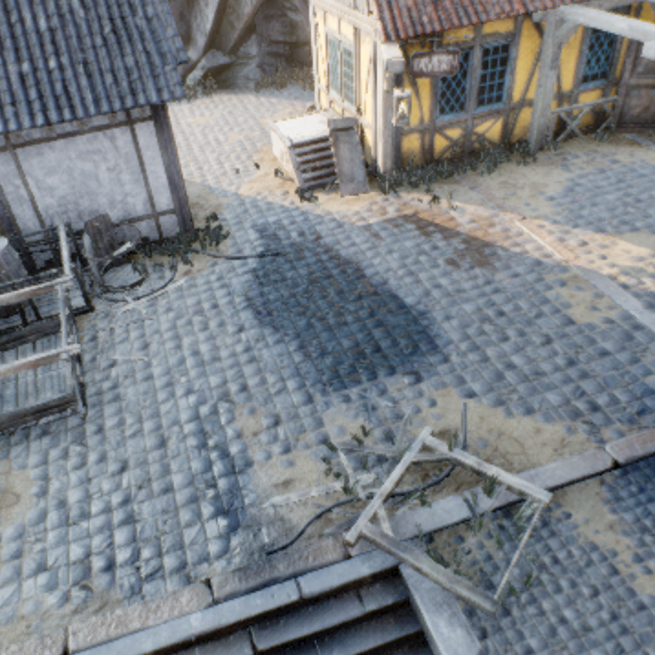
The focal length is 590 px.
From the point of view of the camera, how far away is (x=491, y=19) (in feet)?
35.2

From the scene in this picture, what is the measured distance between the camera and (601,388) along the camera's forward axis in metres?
7.83

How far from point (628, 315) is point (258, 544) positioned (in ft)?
20.3

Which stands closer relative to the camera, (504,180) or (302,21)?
(504,180)

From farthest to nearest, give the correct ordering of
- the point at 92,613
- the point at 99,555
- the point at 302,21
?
the point at 302,21 > the point at 99,555 > the point at 92,613

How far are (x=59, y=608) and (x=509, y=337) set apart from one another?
659cm

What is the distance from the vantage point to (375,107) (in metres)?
11.7

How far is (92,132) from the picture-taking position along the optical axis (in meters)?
9.39

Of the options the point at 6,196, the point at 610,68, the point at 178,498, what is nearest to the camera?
the point at 178,498

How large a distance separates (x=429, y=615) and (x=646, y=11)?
12489mm

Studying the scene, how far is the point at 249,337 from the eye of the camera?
351 inches

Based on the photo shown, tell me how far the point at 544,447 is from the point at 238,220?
7183 millimetres

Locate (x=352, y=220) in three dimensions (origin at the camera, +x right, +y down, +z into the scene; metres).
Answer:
(0.43, -2.09, 11.38)

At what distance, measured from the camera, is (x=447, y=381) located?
804 centimetres

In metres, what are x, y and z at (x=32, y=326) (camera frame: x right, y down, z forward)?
(-4.63, -0.02, 8.74)

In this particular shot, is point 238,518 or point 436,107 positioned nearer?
point 238,518

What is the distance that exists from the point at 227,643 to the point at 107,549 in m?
1.69

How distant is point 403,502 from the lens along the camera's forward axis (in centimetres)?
667

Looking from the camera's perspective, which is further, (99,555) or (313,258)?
(313,258)

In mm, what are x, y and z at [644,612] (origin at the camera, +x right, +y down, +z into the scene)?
(2879, 2605, 5773)

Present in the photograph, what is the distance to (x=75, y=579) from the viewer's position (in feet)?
20.0

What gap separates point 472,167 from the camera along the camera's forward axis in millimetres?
12550

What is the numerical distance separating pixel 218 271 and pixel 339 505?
204 inches
